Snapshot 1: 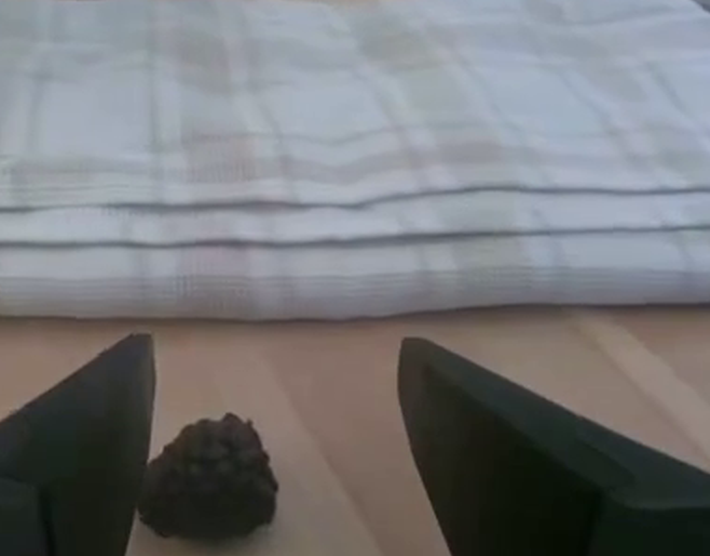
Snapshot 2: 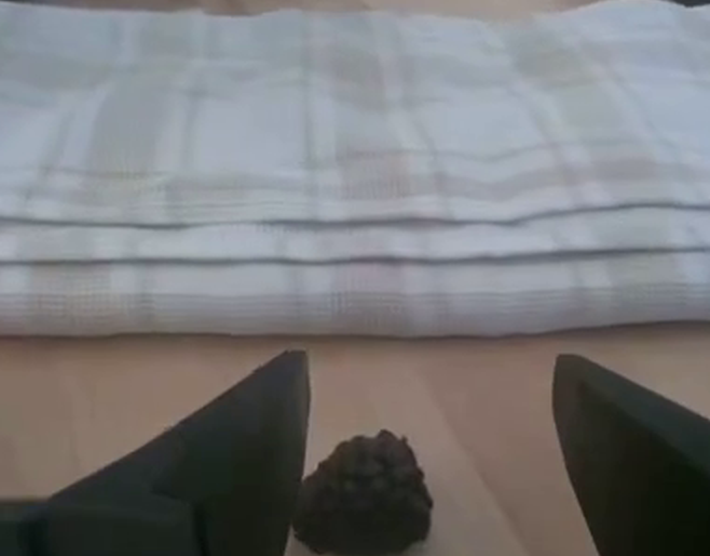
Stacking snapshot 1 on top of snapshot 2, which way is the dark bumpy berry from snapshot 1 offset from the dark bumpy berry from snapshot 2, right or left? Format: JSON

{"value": "left"}

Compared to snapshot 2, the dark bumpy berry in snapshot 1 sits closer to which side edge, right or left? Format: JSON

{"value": "left"}

